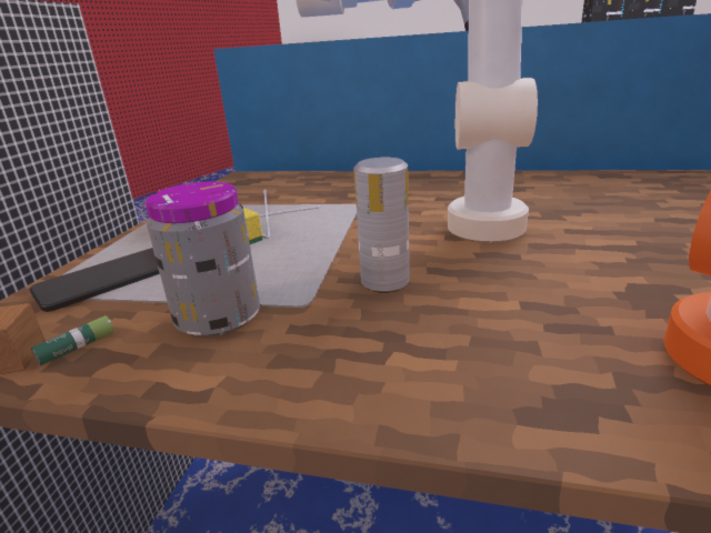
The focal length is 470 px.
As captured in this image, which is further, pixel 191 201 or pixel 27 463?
pixel 27 463

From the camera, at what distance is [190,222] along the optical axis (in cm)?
38.9

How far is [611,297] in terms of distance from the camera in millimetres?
461

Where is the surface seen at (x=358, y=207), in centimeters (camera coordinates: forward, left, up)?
(46.8, -0.3, 5.9)

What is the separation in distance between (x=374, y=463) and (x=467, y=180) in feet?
1.34

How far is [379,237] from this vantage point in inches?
18.33

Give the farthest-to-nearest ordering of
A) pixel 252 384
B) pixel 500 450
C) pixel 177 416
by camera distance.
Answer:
pixel 252 384
pixel 177 416
pixel 500 450

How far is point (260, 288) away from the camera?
1.707 feet

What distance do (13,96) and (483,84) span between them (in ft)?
2.73

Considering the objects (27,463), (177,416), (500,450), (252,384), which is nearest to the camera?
(500,450)

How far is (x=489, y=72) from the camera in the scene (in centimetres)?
54.3

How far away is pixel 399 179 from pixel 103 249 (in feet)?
1.50

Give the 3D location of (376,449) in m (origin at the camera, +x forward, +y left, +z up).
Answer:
(0.307, -0.013, -0.120)

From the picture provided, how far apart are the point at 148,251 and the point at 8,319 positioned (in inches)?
8.81

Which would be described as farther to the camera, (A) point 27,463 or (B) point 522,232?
(A) point 27,463

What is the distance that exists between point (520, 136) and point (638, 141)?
45.7 cm

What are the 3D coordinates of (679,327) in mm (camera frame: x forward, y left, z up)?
(356, -246, -46)

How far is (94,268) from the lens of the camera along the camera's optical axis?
0.58 meters

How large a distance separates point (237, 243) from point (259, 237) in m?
0.23

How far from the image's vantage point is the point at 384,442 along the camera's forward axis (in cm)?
31.2

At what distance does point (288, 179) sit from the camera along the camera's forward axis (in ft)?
3.13

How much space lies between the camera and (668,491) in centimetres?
26.6

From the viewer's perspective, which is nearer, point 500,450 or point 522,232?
point 500,450
